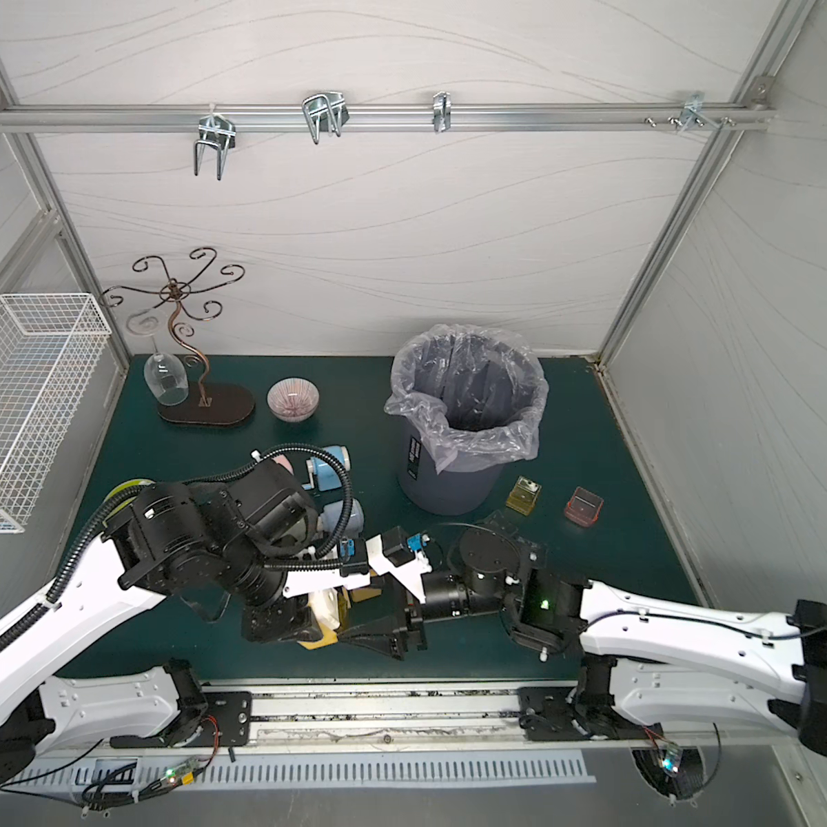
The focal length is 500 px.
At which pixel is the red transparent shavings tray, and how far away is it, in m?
(584, 508), 0.975 m
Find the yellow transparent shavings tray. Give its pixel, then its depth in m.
(524, 495), 0.995 m
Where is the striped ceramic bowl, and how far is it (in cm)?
(292, 399), 113.5 cm
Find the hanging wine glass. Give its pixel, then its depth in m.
(165, 378), 0.914 m
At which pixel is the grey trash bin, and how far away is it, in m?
(424, 491), 0.980 m
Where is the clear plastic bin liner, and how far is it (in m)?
(470, 394), 0.973 m
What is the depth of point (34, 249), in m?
0.868
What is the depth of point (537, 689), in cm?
77.1
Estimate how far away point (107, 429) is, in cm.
109.8
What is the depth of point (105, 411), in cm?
118.5
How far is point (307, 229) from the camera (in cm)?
100.0
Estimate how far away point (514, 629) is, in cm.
54.6
